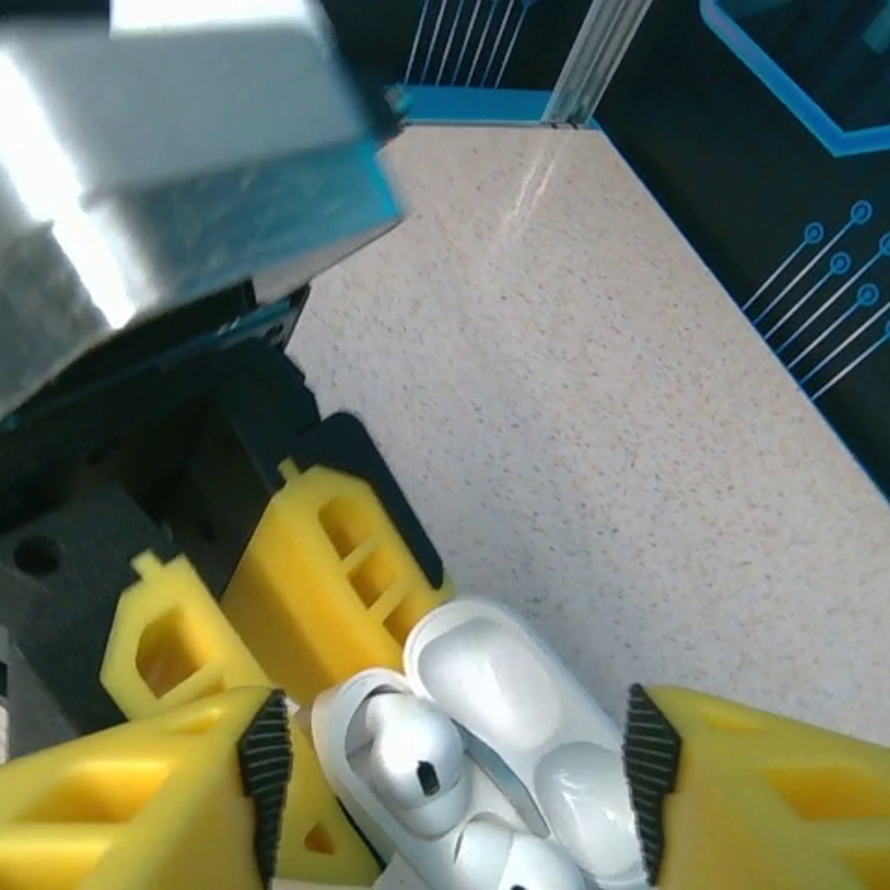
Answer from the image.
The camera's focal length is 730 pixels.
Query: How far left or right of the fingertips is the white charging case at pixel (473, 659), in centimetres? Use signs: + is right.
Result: 0.3
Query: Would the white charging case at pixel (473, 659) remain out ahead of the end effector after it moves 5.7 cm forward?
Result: no
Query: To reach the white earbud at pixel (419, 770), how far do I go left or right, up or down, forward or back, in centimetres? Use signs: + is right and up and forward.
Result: [-0.5, -2.1, 1.0]
